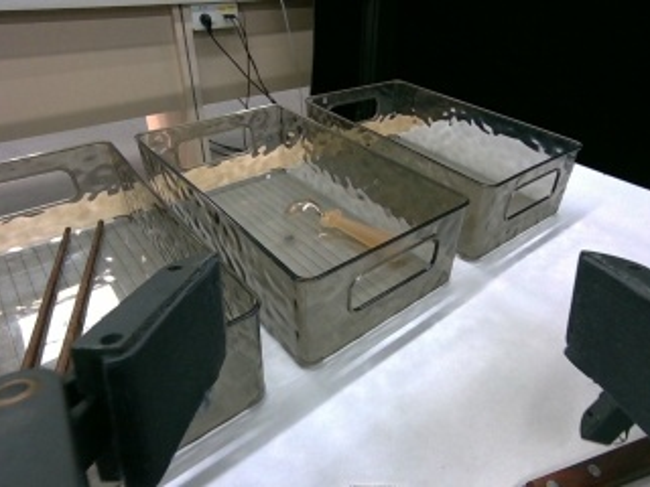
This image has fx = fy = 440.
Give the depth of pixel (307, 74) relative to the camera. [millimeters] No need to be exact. approx. 1729 mm
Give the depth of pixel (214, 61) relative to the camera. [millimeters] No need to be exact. approx. 1530 mm
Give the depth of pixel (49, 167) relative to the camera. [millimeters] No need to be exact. approx. 374 mm
